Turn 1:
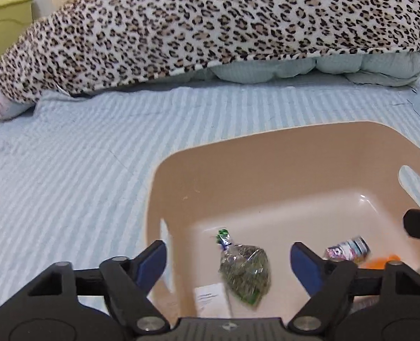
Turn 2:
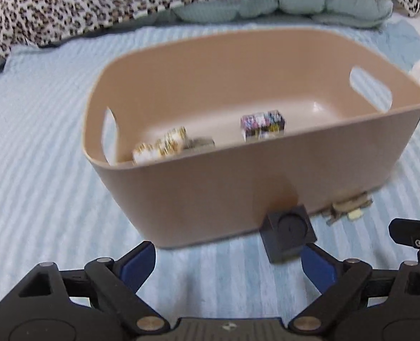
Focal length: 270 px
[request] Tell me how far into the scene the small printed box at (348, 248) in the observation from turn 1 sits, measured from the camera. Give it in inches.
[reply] 10 in.
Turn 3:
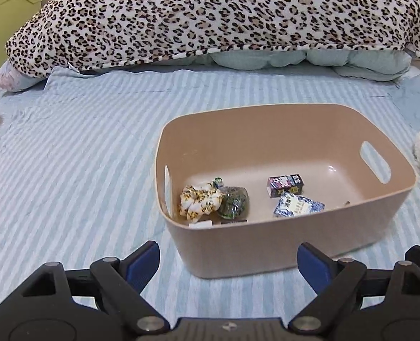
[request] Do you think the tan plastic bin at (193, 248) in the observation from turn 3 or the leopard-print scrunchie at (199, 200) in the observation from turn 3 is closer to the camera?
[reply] The tan plastic bin.
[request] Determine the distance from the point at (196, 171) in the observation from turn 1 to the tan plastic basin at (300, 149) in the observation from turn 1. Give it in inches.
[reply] 5 in.
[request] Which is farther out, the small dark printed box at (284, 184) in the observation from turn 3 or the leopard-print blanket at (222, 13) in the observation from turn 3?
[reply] The leopard-print blanket.
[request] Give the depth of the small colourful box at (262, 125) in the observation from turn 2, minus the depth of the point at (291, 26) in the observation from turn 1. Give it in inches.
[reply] -10 in.
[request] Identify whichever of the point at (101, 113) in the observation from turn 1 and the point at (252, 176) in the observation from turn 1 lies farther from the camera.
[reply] The point at (101, 113) in the observation from turn 1.
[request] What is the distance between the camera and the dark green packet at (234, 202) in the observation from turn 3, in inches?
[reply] 14 in.
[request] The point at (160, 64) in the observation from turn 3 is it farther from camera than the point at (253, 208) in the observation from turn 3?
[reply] Yes.
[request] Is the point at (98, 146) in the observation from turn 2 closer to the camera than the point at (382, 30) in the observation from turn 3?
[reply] Yes.
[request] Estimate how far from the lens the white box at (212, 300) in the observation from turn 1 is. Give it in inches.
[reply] 10 in.
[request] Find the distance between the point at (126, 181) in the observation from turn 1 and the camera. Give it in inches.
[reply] 16 in.
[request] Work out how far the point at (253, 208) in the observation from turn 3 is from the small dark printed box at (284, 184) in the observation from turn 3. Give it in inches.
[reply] 2 in.
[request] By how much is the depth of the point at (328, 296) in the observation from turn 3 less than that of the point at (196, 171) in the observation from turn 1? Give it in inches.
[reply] 9 in.
